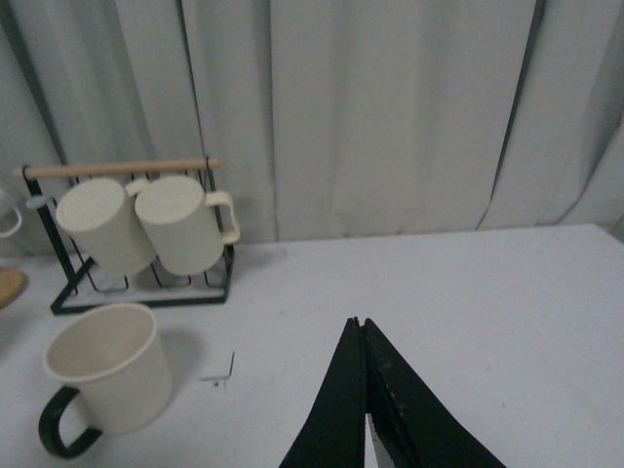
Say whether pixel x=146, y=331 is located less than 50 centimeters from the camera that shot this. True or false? True.
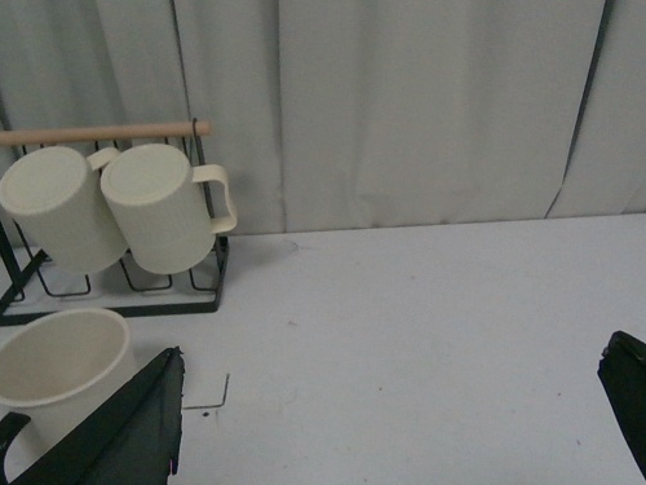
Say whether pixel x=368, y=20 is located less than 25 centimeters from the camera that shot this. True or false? False.
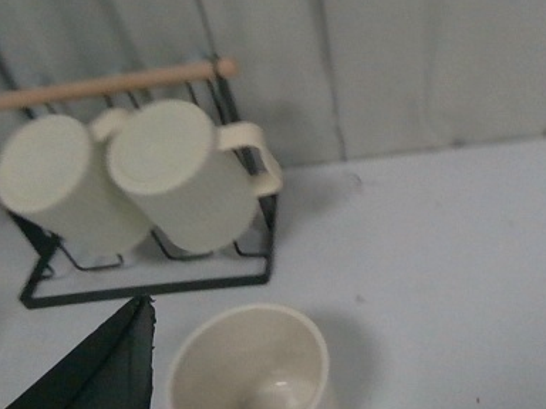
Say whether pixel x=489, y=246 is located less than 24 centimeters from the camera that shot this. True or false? False.
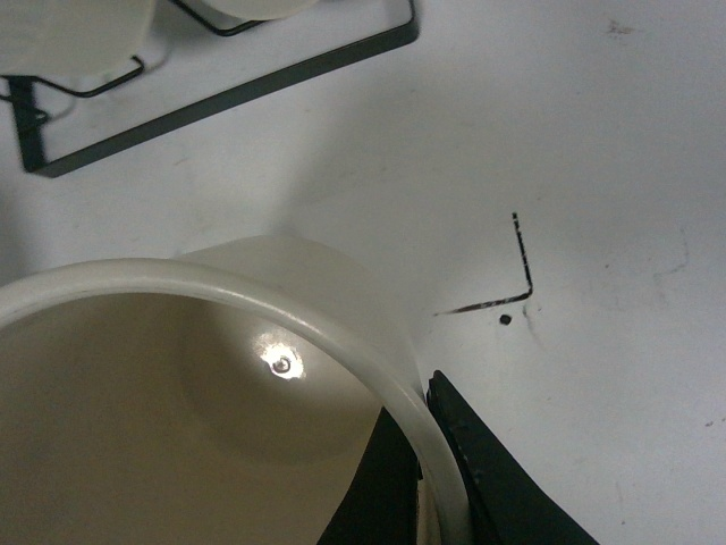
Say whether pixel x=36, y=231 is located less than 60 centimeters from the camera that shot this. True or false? True.
